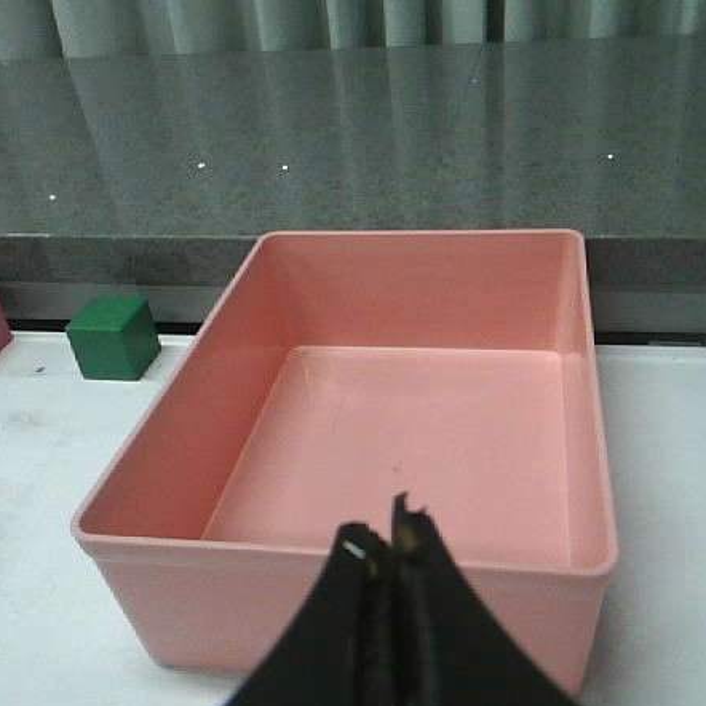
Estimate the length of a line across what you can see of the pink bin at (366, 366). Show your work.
Actual size ≈ 23.8 cm
Edges: (114, 460), (606, 460)
Apparent size = 606 − 114 = 492 px
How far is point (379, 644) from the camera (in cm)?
9.0
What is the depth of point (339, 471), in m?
0.518
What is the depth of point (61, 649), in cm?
42.7
